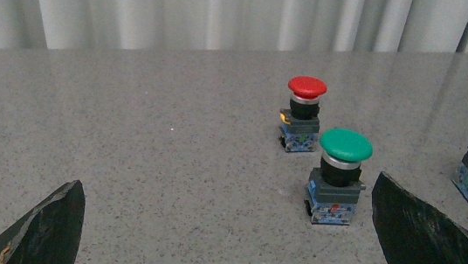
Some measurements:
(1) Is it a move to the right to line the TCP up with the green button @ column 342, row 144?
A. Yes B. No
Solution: A
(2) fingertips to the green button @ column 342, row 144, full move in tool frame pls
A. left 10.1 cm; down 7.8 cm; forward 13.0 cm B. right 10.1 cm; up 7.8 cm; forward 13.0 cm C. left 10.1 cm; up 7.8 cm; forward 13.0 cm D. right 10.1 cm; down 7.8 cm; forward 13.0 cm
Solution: D
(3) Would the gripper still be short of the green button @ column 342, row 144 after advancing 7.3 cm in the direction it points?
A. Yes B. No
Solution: A
